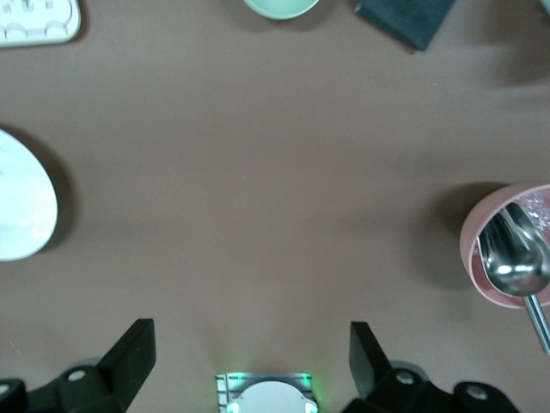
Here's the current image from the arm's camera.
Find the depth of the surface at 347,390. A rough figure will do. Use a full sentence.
The camera sees the surface at 347,390 at a depth of 0.68 m.
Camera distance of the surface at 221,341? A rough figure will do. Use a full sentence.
From the look of it, the surface at 221,341 is 0.64 m from the camera.
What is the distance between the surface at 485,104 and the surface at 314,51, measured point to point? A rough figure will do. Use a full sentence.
The estimated distance from the surface at 314,51 to the surface at 485,104 is 0.26 m.
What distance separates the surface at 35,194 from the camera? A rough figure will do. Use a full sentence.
Along the camera's viewing axis, the surface at 35,194 is 0.53 m out.
